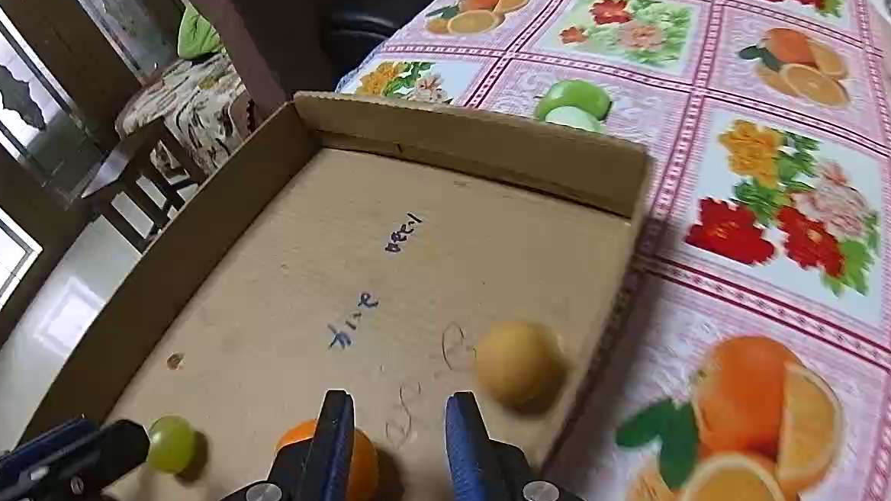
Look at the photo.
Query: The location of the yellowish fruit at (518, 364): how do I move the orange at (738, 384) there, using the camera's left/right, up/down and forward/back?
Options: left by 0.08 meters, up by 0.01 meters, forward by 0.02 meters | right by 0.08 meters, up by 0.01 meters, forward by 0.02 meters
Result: left by 0.08 meters, up by 0.01 meters, forward by 0.02 meters
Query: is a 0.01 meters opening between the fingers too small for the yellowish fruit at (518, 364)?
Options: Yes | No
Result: Yes
